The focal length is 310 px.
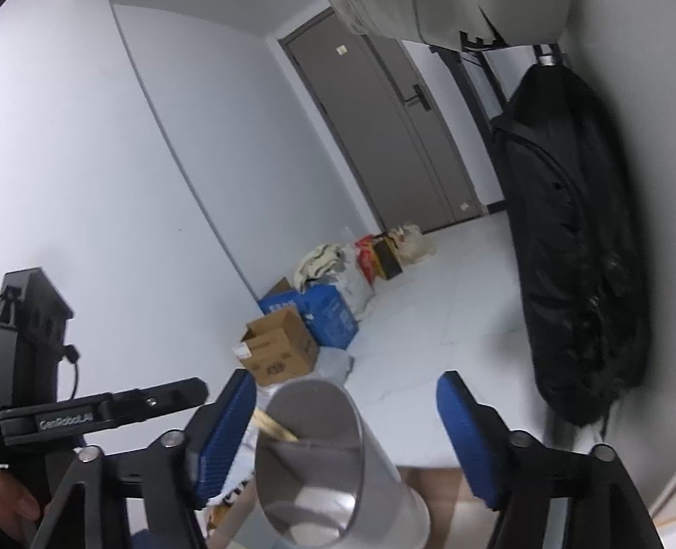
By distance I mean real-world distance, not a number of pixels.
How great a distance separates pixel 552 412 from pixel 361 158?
2.203 metres

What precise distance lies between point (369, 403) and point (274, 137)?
1.653 metres

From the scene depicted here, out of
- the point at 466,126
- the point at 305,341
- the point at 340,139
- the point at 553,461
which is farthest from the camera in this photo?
the point at 340,139

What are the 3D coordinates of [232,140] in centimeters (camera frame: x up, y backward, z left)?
(74.1, -154.7, 58.0)

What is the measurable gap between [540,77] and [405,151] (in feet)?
6.893

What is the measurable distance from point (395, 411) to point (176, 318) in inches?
33.53

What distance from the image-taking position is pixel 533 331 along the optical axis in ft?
1.036

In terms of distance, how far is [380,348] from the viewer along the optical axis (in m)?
1.311

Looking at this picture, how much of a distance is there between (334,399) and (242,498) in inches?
11.31

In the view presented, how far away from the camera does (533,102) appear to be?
23.8 cm

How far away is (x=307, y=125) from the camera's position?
2230 millimetres

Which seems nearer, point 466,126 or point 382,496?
point 382,496

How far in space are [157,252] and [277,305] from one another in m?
0.573

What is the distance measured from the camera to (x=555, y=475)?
55mm

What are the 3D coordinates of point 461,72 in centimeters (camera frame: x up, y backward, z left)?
(51.4, -62.4, -30.2)

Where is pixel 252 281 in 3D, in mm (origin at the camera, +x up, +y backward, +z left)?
(-30, -1439, 399)

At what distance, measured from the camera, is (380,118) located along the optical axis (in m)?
2.143

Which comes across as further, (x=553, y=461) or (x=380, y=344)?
(x=380, y=344)

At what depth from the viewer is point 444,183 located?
2.189 m

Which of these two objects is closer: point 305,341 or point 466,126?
point 305,341

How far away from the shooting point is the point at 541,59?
0.784 feet

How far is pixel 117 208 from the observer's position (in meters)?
0.947

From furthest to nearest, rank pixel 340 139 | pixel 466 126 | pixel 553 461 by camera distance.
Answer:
pixel 340 139 > pixel 466 126 > pixel 553 461
